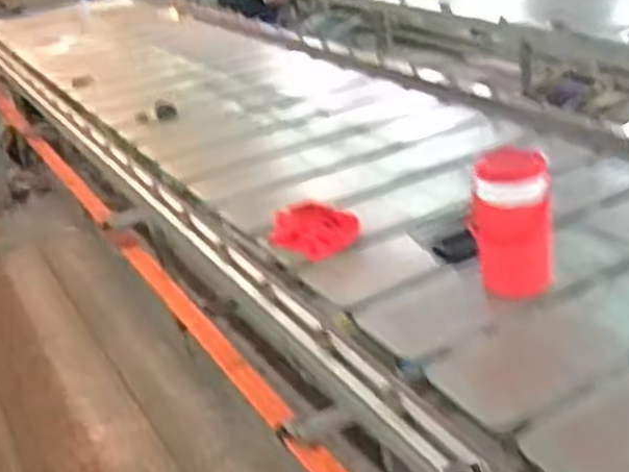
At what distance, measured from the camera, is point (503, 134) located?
2139mm

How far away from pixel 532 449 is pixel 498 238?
41.2 centimetres

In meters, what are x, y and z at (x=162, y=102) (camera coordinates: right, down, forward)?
(-0.445, -0.399, 2.548)

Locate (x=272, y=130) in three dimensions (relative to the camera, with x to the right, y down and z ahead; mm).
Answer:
(-116, -302, 2405)

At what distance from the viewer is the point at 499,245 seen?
1427 millimetres

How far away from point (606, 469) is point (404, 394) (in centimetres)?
30.7

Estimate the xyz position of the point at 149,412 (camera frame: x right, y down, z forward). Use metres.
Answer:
(-0.475, 0.515, 2.513)

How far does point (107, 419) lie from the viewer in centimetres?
253.1

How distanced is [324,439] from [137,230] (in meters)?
0.917

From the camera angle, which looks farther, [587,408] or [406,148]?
[406,148]

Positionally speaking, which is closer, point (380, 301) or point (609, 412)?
point (609, 412)

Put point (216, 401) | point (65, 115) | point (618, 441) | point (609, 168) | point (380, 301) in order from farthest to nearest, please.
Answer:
point (65, 115), point (216, 401), point (609, 168), point (380, 301), point (618, 441)

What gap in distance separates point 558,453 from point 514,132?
1174mm

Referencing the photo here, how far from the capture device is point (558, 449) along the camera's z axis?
3.671 feet

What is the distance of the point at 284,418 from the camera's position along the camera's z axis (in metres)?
1.678

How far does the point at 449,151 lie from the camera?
2105 mm

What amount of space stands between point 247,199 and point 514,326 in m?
0.858

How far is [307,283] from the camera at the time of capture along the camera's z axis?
1.754 meters

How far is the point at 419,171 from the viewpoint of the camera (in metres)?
2.047

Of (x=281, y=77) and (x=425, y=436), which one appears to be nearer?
(x=425, y=436)

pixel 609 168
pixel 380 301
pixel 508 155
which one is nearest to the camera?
pixel 508 155

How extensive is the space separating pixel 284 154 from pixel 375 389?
1.132 meters

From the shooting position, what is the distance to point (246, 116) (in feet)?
8.257
